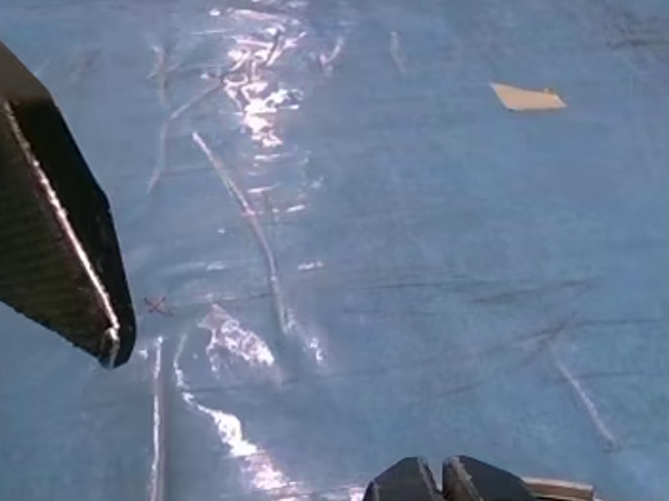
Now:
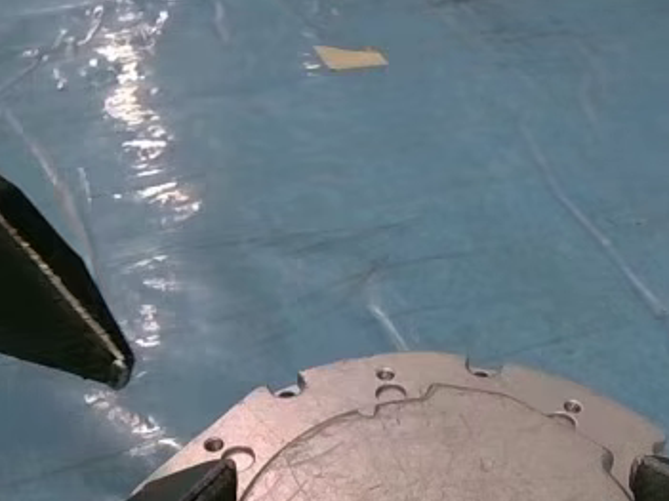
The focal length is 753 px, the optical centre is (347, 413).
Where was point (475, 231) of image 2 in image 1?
[665, 295]
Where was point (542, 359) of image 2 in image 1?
out of view
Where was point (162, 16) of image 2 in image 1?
[340, 42]
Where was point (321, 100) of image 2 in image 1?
[499, 141]
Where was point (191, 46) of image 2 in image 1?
[369, 76]
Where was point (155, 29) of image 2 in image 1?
[333, 56]
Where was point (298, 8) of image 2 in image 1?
[472, 42]
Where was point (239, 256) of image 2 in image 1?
[424, 299]
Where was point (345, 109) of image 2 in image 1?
[525, 153]
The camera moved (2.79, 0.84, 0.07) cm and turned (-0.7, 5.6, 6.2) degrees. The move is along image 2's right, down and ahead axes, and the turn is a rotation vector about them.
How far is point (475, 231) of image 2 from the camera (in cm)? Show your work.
Match in image 1: (665, 295)
Lens distortion: small
Corrected for the turn = (665, 295) rotated by (0.7, -5.6, -6.2) degrees = (568, 261)
Disparity in x = 568 − 475 = 93 px
Pixels from centre = 568 − 347 = 221 px
Depth = (focal length × move right − pixels from centre × move ahead) ÷ disparity = (753 × 2.79 − 221 × 0.07) ÷ 93 = (2100.87 − 15.47) ÷ 93 = 2085.4 ÷ 93 = 22.4 cm
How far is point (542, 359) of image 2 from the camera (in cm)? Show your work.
Match in image 1: out of view, so can't triangulate
Estimated depth ≈ 18.5 cm
